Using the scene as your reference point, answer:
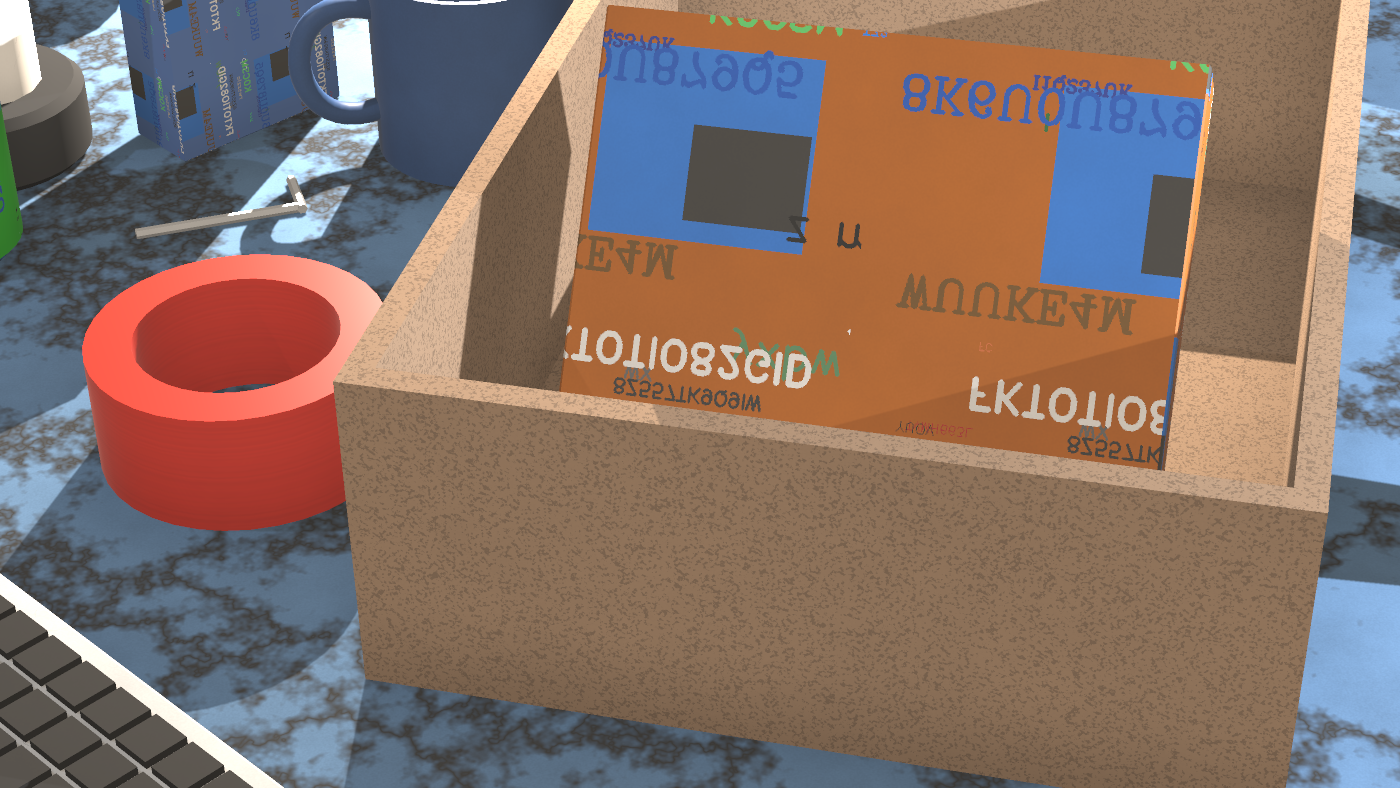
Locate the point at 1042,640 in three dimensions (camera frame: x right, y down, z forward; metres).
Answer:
(0.104, 0.075, 0.804)

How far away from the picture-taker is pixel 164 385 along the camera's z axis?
94.1cm

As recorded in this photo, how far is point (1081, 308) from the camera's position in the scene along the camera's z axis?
86.2 centimetres

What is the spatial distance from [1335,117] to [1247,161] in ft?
0.620

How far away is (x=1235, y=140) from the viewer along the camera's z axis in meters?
1.128

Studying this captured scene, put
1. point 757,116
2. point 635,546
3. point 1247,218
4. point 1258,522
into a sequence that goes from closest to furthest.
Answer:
point 1258,522
point 635,546
point 757,116
point 1247,218

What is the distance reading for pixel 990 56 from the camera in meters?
0.868

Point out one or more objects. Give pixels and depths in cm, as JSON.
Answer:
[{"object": "mug", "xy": [431, 73], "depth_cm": 112.0}]

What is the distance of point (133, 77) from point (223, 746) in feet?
1.420

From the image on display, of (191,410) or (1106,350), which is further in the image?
(191,410)

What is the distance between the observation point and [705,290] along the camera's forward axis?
2.910ft

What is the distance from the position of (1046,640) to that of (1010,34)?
39.6cm

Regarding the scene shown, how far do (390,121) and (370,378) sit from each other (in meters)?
0.356

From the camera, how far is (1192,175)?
85.5 cm

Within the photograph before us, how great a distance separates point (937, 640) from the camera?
0.814 metres

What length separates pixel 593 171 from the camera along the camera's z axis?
895 millimetres

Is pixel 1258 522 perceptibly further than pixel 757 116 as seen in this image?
No

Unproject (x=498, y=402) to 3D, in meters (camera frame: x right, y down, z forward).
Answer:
(-0.061, 0.003, 0.803)
